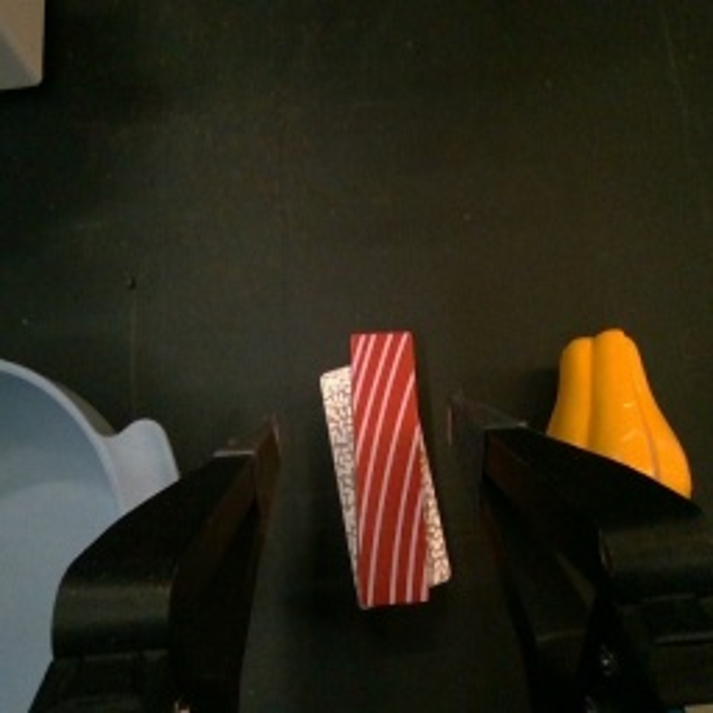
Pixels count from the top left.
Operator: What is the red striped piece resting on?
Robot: It is lying on top of a pale, speckled piece.
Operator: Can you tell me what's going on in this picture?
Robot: A gripper's two dark fingers are spread on either side of a small stacked object on a dark surface, with a light blue container on the left and a shiny yellow-orange object on the right.
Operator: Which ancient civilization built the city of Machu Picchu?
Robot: Machu Picchu was built by the Inca, in the 15th century.
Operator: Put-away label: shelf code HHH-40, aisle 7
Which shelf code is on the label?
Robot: The shelf code is HHH-40.
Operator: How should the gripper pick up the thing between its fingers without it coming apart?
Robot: Close gently on both long sides.
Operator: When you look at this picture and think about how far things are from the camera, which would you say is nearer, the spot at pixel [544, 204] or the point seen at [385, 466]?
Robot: the point seen at [385, 466]
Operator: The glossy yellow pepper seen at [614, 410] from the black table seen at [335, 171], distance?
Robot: 12.6 centimetres
